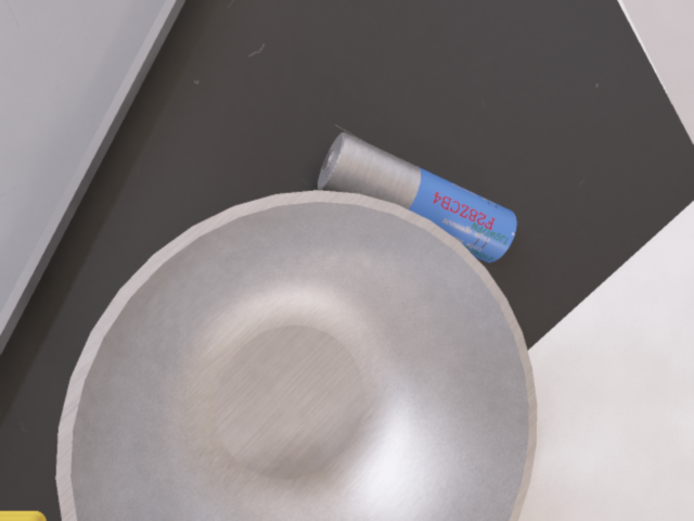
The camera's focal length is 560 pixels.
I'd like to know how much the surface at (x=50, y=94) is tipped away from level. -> 0°
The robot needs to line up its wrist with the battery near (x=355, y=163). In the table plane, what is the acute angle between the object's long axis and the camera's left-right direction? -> 20°
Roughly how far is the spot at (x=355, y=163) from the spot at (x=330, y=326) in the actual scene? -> 6 cm
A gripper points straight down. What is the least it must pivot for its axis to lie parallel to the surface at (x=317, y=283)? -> 51°
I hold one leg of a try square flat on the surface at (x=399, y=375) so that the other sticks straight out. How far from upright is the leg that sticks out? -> 39°
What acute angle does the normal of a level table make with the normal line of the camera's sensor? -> 19°
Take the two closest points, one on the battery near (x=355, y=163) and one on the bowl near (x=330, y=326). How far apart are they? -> 2 cm
